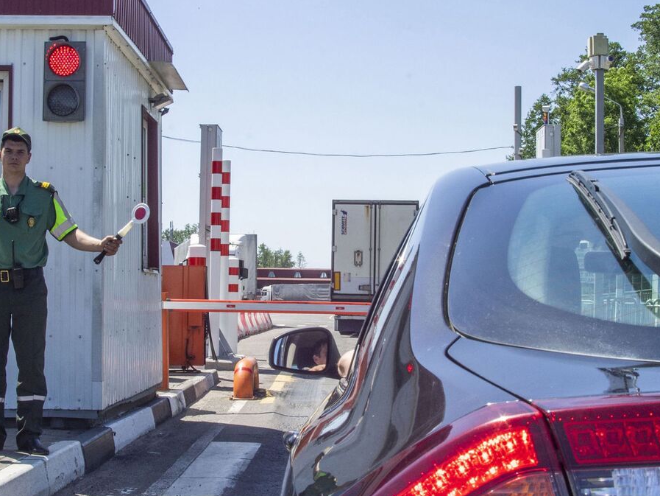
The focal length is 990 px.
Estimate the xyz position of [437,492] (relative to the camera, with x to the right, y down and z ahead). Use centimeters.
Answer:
(14, 31, 127)

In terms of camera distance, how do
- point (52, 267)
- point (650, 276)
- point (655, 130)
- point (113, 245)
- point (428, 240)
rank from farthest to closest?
point (655, 130) > point (52, 267) > point (113, 245) > point (428, 240) > point (650, 276)

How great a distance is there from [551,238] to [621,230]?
0.14 m

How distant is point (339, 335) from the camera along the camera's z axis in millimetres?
23303

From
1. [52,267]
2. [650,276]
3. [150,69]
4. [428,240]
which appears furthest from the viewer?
[150,69]

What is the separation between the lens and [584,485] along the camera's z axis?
117cm

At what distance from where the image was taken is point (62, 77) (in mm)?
7466

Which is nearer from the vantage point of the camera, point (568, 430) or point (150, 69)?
point (568, 430)

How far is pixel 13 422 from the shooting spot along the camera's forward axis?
745 centimetres

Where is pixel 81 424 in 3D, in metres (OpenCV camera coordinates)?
(-1.83, 1.29, 7.36)

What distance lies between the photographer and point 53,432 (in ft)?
23.2

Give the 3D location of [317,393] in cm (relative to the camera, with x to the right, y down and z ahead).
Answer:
(-13, 157, 1069)

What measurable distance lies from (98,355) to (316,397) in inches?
138

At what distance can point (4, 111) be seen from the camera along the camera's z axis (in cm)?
758

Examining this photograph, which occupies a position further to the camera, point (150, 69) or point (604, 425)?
point (150, 69)

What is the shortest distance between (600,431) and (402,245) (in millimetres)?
1178

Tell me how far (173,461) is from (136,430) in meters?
1.11

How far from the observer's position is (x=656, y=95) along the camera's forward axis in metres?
39.4

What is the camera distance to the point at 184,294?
40.7 ft

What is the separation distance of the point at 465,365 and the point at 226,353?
1214 centimetres

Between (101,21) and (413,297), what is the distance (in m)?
6.24

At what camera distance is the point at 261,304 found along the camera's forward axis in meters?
9.30

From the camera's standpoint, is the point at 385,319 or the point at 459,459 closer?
the point at 459,459
